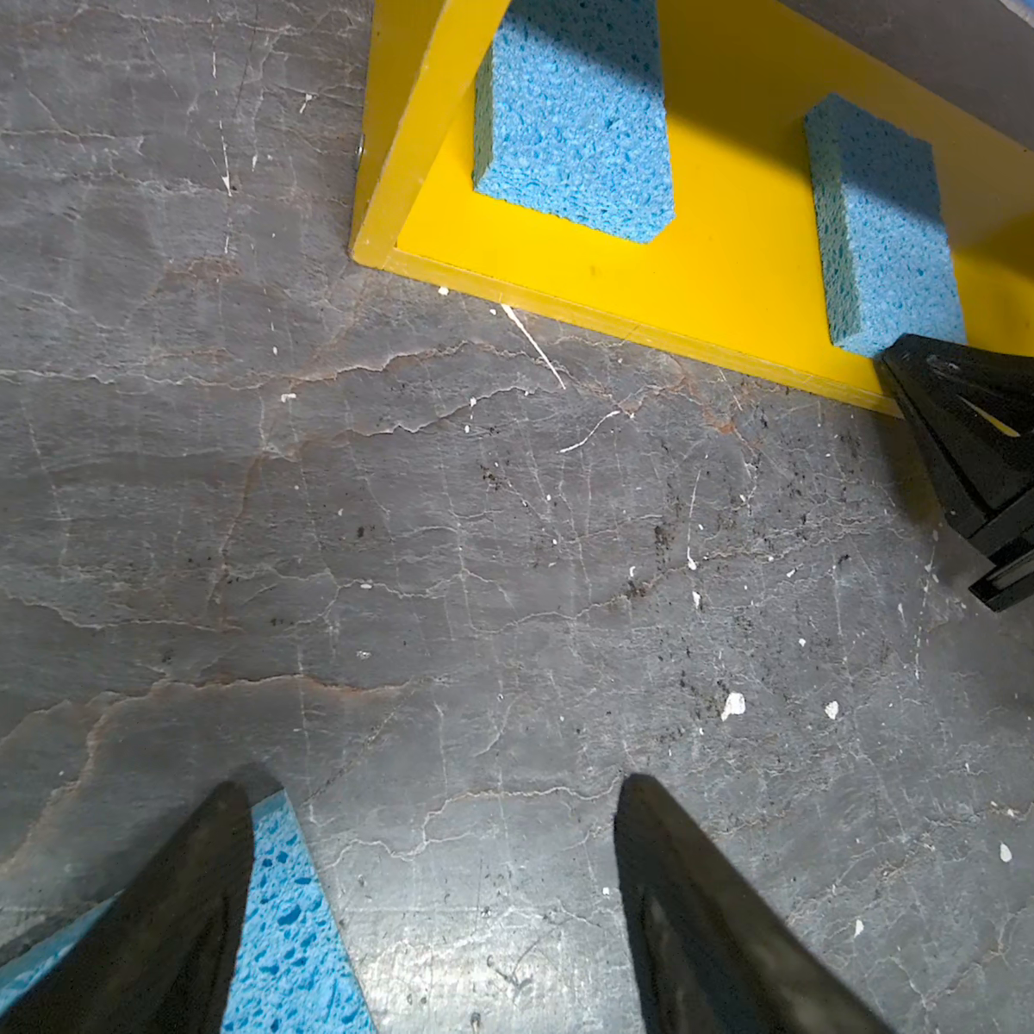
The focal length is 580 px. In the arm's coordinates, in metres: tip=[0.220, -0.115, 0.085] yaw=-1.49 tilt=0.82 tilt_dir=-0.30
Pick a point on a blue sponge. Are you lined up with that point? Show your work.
Blue sponge: at (572, 116)
Spot straight below the gripper: (338, 759)
Offset right in the image ≈ 0.068 m
Offset up in the image ≈ 0.201 m
Image right, in the arm's axes = (cos(yaw), sin(yaw)) = (cos(-1.49), sin(-1.49)) = (0.081, -0.997)
Image up, in the arm's axes = (-sin(yaw), cos(yaw)) = (0.997, 0.081)
Move = offset right · image right + offset up · image up = 0.068 · (0.081, -0.997) + 0.201 · (0.997, 0.081) = (0.206, -0.052) m
New position = tip + move = (0.220, -0.115) + (0.206, -0.052) = (0.426, -0.167) m
Length of the move = √(0.206² + (-0.052)²) = 0.212 m
Lined up (within 0.02 m)? 0.212 ≥ 0.02, so no
